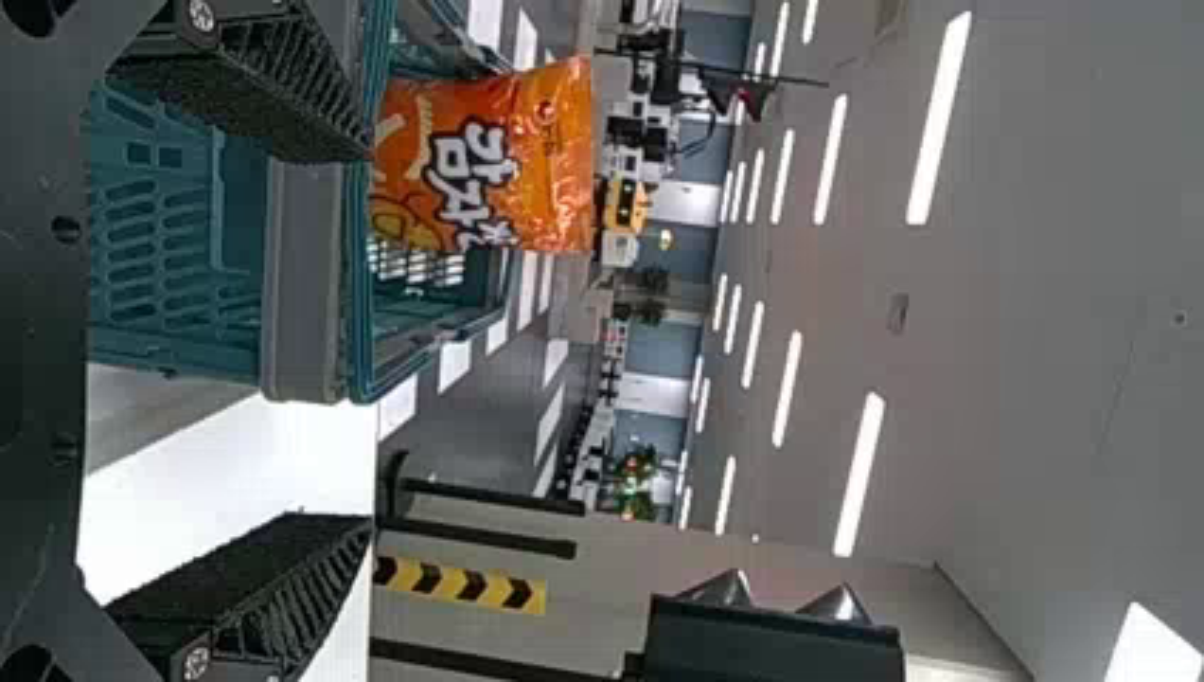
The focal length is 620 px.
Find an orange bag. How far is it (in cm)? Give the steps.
Pixel: (484, 174)
Opposite edges: (481, 80), (481, 242)
Span in the image = 242 - 80 = 162 px
Real span: about 12.5 cm
Distance = focal length * real span / span in the image = 620 * 12.5 / 162 = 47.8 cm
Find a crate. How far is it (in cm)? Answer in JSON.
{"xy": [254, 291], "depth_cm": 28.1}
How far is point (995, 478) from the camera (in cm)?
274.4
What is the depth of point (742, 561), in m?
2.982
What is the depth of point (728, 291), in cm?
1034.4
